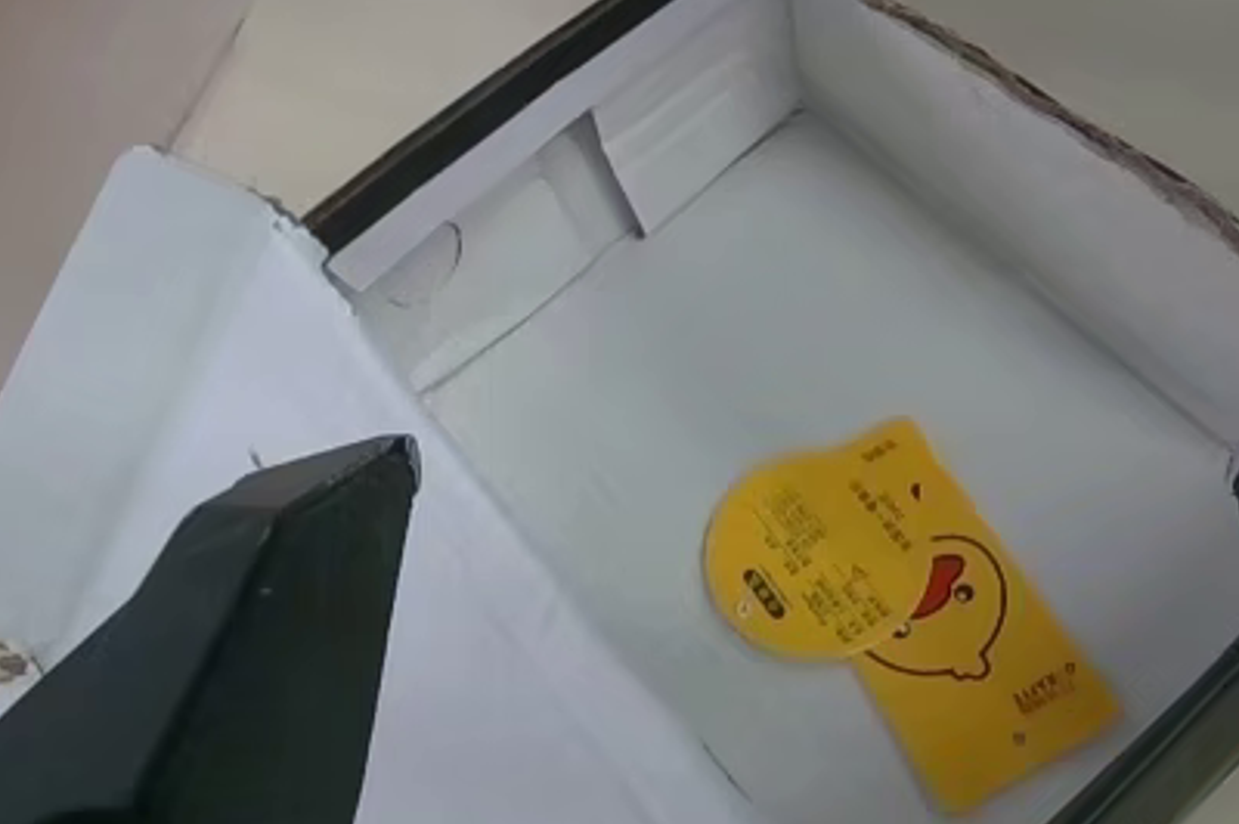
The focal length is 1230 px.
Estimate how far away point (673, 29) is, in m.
0.258
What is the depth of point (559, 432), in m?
0.275
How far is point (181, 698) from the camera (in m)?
0.064
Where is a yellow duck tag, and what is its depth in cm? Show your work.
Location: (986, 692)
Edge pixels: (779, 466), (1013, 782)
Apparent size = √((1013 - 779)² + (782 - 466)²) = 393 px
True size ≈ 8.0 cm
Distance from the camera = focal length × true size / apparent size = 1230 × 8.0 / 393 = 25.0 cm
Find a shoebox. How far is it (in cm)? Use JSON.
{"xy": [751, 221], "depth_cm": 29.5}
